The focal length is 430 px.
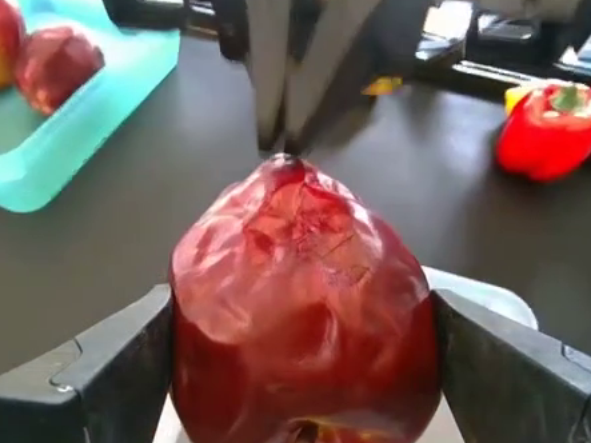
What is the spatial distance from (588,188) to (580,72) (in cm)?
19.7

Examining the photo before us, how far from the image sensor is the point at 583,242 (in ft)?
1.274

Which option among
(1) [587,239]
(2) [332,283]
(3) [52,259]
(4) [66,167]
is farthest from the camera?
(1) [587,239]

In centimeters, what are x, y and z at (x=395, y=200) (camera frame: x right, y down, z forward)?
(8.5, -1.8, 37.9)

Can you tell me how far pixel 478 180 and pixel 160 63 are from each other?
1.042 feet

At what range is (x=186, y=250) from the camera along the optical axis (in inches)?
3.93

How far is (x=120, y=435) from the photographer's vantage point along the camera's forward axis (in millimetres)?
70

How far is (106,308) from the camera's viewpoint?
27.4cm

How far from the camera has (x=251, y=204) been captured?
98 mm

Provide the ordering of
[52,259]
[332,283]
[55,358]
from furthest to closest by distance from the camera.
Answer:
[52,259], [332,283], [55,358]

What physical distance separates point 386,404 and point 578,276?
0.348 m

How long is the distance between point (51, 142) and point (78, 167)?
0.050 metres

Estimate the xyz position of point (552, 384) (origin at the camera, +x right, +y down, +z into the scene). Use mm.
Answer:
(39, 25, 67)

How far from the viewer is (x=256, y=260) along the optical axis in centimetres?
8.8

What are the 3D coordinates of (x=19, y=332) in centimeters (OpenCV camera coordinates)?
(-17.2, 6.9, 25.5)

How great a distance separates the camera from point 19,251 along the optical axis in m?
0.287

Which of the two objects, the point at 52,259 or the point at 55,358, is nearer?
the point at 55,358

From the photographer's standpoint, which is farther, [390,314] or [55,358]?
[390,314]

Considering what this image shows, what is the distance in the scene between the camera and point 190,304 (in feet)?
0.292

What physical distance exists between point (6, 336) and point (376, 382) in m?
0.259

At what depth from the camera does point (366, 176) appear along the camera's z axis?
0.392 m

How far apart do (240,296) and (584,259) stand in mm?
386

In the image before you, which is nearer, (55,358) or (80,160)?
(55,358)
